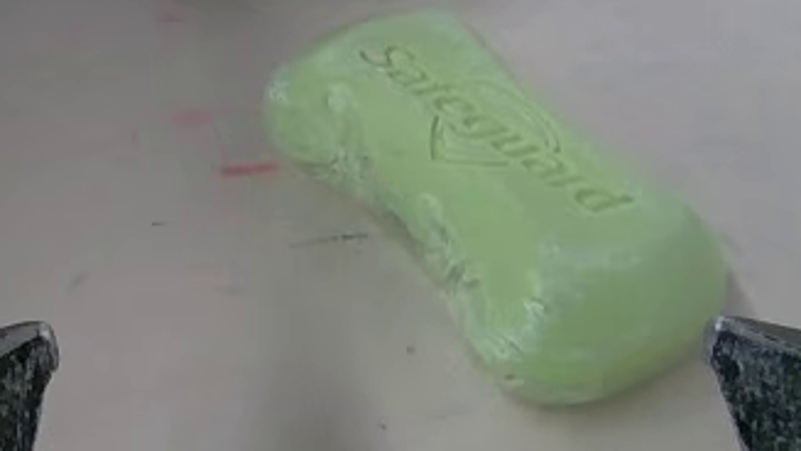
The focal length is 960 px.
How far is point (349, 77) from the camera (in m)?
0.174
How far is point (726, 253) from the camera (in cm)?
19.0
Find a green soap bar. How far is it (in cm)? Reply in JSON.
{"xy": [579, 273], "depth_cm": 14.9}
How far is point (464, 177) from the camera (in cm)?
16.2
